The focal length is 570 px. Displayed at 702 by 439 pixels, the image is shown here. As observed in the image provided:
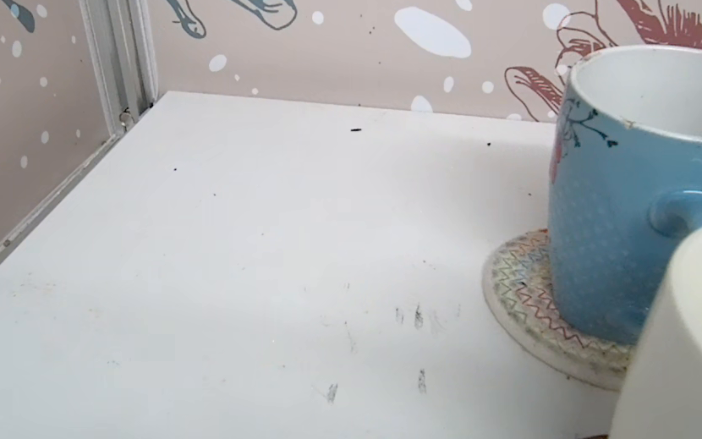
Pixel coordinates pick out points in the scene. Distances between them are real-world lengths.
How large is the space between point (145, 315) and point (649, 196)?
0.737ft

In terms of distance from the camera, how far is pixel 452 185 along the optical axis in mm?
380

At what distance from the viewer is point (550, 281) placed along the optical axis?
0.947 feet

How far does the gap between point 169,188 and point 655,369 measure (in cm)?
30.1

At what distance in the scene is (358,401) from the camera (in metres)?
0.247

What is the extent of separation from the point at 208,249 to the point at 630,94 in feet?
0.723

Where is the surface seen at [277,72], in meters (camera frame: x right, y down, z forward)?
(-0.068, -0.123, 0.503)

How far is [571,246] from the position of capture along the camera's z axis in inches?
9.96

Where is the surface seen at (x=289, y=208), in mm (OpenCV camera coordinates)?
(-40, -7, 356)

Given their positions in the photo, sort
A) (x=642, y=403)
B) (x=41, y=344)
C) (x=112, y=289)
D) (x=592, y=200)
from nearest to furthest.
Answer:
1. (x=642, y=403)
2. (x=592, y=200)
3. (x=41, y=344)
4. (x=112, y=289)

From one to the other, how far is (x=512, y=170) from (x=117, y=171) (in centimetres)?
27.0

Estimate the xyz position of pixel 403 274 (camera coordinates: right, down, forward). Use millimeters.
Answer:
(26, 27, 311)

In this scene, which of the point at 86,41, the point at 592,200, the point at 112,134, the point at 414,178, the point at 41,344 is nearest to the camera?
the point at 592,200

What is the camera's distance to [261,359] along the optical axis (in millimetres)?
262

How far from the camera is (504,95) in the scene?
48.5 centimetres

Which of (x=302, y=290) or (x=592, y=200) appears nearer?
(x=592, y=200)

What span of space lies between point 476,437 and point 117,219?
0.768 feet

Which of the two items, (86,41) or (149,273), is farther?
(86,41)

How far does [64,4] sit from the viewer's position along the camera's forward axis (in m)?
0.435

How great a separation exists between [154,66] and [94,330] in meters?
0.312

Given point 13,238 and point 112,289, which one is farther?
point 13,238

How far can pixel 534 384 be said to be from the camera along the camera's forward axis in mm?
260

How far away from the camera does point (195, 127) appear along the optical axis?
43.7 cm
